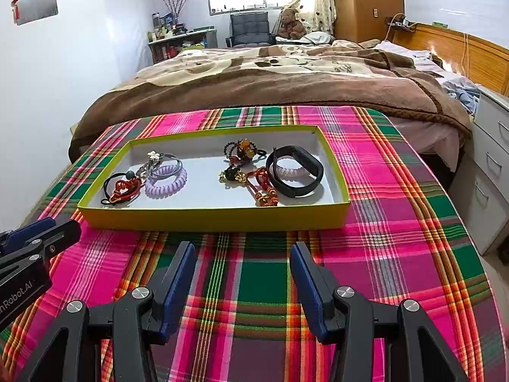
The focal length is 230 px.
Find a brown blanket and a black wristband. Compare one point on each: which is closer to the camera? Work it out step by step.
Brown blanket: pixel (279, 74), depth ≈ 84.9 cm
Black wristband: pixel (298, 153), depth ≈ 25.4 cm
Depths: 25.4 < 84.9
Answer: black wristband
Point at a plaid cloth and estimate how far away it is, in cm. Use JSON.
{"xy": [243, 359], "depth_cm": 12.5}
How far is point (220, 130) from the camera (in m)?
0.31
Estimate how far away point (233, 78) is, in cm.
82.4
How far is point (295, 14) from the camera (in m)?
2.06
